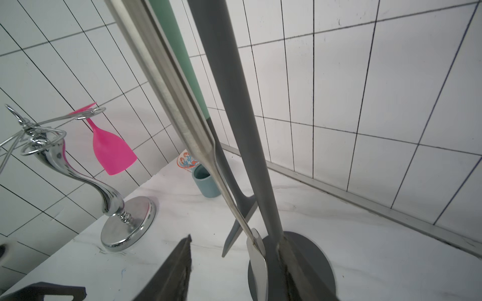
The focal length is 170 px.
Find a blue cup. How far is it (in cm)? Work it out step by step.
Position in the image: (204, 182)
Edges: (195, 167), (214, 197)
Size in the image = √((214 − 195)² + (197 − 167)²) = 36 px
True size ≈ 9.2 cm
Distance from the camera = focal length × true size ÷ size in the image = 170 × 9.2 ÷ 36 = 43.4 cm
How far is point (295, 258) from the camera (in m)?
0.074
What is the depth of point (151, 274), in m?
0.360
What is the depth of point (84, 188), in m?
0.547
